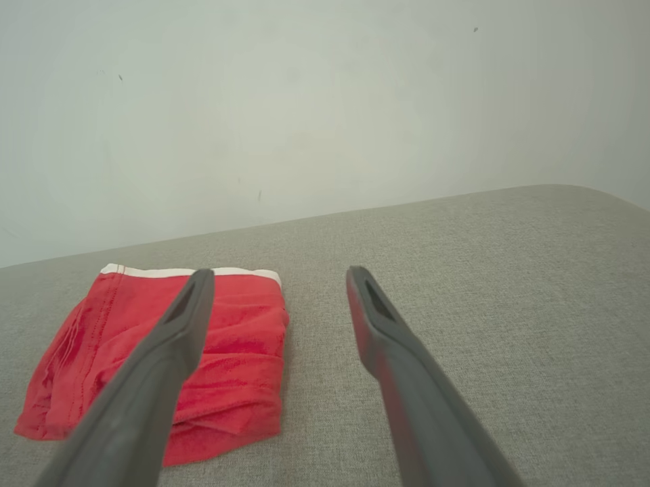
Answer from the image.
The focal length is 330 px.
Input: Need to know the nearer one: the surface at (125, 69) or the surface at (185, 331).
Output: The surface at (185, 331).
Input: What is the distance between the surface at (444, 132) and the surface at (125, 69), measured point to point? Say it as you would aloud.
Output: Fifty-six centimetres.
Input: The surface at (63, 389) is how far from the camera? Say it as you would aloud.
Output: Eighteen centimetres.
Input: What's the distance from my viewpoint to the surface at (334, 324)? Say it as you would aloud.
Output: Twenty-six centimetres.
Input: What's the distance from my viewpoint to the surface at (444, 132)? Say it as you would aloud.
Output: Sixty-one centimetres.
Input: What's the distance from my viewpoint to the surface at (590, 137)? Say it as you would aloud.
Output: Sixty-one centimetres.
